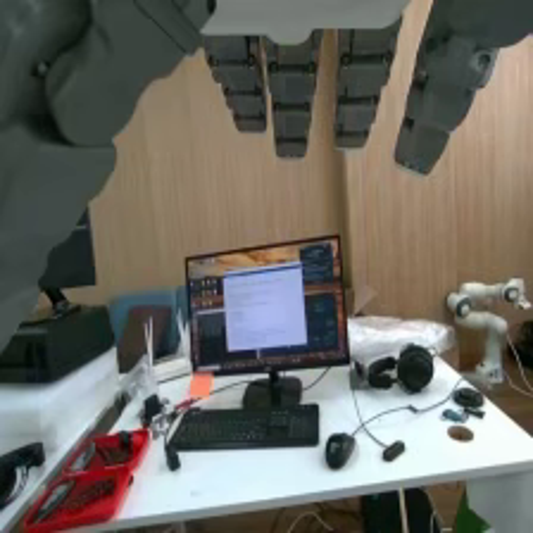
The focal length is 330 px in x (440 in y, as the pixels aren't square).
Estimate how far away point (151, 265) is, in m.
2.650
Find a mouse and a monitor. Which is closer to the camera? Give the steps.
Mouse: at (339, 448), depth ~ 79.8 cm
Monitor: at (272, 310), depth ~ 108.9 cm
Comparison: 79.8 < 108.9
Answer: mouse
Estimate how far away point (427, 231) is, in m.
2.508
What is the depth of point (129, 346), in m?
2.239
